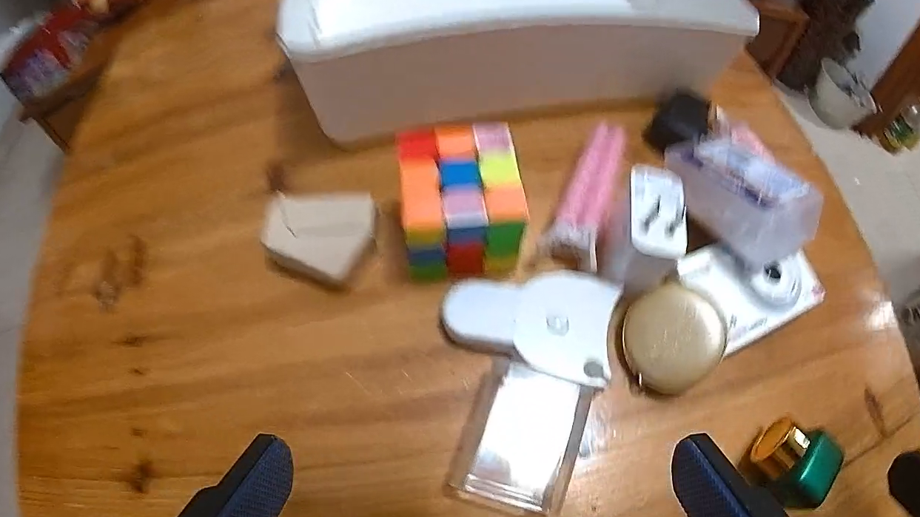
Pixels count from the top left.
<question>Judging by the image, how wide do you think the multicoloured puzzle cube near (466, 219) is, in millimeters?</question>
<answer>about 52 mm</answer>
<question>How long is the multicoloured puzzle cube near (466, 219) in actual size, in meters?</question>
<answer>about 0.073 m</answer>
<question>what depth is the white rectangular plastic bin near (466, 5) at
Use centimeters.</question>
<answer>about 32.9 cm</answer>
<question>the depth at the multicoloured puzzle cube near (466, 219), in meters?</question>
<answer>about 0.186 m</answer>
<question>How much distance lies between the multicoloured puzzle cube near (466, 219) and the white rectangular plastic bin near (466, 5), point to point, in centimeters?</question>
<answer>about 26.5 cm</answer>
